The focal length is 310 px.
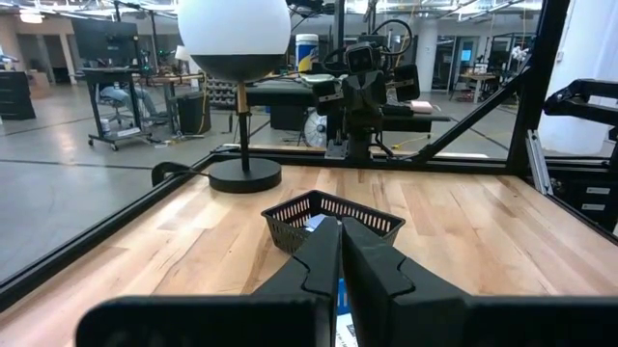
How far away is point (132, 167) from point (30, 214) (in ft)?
2.547

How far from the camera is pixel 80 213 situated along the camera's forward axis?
1908 millimetres

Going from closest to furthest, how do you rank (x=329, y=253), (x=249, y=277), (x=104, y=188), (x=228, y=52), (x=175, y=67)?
(x=329, y=253) → (x=249, y=277) → (x=228, y=52) → (x=104, y=188) → (x=175, y=67)

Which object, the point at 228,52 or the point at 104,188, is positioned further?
the point at 104,188

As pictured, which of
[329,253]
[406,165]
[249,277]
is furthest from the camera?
[406,165]

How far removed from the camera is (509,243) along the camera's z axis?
403mm

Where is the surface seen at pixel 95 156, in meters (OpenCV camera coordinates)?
(-1.921, -0.177, 2.748)

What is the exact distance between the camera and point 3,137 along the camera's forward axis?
3.204 m

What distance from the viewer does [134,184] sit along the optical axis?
2261 millimetres

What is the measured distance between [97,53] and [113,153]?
1285mm

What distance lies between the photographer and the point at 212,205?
0.477m

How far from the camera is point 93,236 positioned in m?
0.374

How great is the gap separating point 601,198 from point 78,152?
3.536 metres

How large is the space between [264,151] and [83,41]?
3.632m

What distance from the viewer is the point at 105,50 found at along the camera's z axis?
3.294 metres

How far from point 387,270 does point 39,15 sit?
539.3 centimetres

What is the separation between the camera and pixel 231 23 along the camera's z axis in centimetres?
51.6

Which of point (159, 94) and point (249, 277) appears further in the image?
point (159, 94)

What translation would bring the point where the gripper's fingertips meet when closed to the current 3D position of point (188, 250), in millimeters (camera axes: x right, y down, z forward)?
(-154, 67, 256)

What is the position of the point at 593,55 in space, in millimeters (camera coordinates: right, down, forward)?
(2207, -951, 2427)

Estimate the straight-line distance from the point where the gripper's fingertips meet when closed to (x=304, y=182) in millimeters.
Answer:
451

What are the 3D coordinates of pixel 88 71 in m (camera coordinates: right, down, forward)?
(-2.325, -1.092, 3.220)

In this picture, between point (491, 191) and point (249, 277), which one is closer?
point (249, 277)

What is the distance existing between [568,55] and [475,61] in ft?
3.110

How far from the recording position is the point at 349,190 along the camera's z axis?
538 millimetres

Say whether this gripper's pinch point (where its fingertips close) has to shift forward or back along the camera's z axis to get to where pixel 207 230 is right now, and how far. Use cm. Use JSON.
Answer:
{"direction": "forward", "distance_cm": 29.8}

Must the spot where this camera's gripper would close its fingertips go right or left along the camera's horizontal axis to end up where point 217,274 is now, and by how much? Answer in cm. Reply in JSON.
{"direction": "left", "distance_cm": 10.9}
